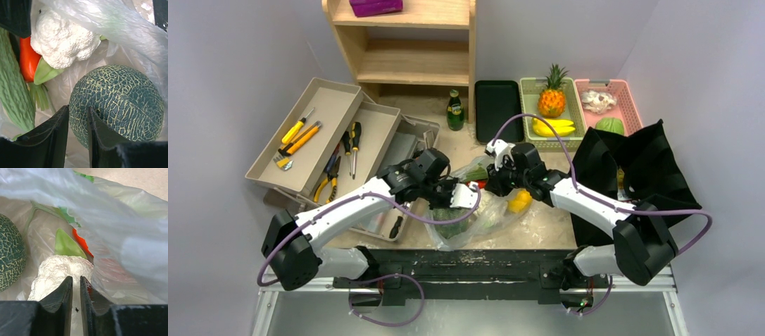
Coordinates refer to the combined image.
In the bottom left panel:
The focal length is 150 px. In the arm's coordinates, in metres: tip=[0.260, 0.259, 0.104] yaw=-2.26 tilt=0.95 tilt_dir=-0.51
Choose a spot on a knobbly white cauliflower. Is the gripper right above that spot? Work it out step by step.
Knobbly white cauliflower: at (62, 269)
Spot straight below the gripper: (79, 280)
Offset right in the picture ≈ -0.020 m
Offset up in the picture ≈ 0.011 m
Picture right, in the arm's axes = (cos(yaw), sin(yaw)) = (cos(-2.26), sin(-2.26)) = (-0.636, -0.772)
Picture up, in the arm's axes = (-sin(yaw), cos(yaw)) = (0.772, -0.636)
Move = offset right · picture right + offset up · picture up = -0.020 · (-0.636, -0.772) + 0.011 · (0.772, -0.636) = (0.021, 0.008) m
New position = tip + move = (0.260, 0.259) + (0.021, 0.008) = (0.281, 0.267) m
Distance to move = √(0.021² + 0.008²) = 0.022 m
Lined up (within 0.02 m)? 0.022 ≥ 0.02, so no
